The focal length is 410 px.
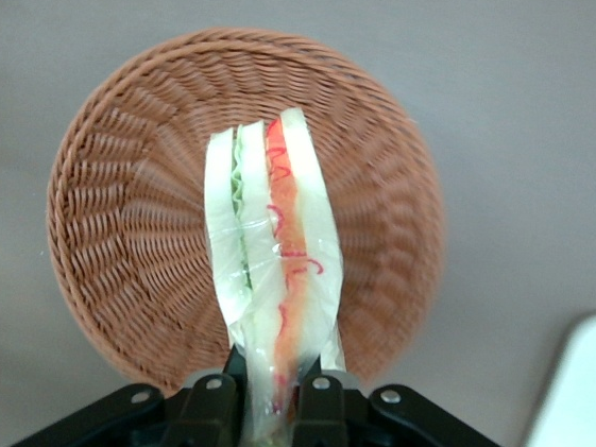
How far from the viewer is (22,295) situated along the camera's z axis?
38.2 cm

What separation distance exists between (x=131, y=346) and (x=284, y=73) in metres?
0.244

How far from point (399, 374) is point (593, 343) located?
17.0cm

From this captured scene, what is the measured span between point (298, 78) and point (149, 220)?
170 millimetres

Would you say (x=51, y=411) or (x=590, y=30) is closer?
(x=590, y=30)

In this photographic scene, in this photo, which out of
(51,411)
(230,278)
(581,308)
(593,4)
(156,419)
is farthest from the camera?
(51,411)

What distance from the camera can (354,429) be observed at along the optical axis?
106 mm

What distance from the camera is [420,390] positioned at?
1.220 ft

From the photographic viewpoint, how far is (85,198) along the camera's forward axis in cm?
32.0

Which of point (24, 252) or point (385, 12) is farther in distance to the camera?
point (24, 252)

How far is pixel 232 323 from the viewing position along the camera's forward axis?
0.492 ft

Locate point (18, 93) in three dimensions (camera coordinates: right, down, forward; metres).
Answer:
(-0.234, -0.109, 0.350)

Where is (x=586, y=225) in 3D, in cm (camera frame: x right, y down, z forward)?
(24.2, 0.2, 33.6)

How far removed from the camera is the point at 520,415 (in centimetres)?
36.9

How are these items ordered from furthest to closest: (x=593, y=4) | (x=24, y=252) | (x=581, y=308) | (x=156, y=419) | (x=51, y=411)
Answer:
(x=51, y=411), (x=24, y=252), (x=581, y=308), (x=593, y=4), (x=156, y=419)

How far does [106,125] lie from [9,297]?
0.204m

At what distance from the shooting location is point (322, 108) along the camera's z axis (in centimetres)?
31.8

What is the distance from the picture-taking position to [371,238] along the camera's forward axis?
0.336 meters

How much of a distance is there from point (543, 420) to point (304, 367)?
344mm

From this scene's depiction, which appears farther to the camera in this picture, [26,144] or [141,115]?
[26,144]

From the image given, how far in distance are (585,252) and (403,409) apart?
12.70 inches

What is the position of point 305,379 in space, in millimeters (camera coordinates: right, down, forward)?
(2, 46, 121)

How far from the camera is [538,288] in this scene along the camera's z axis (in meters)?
0.348
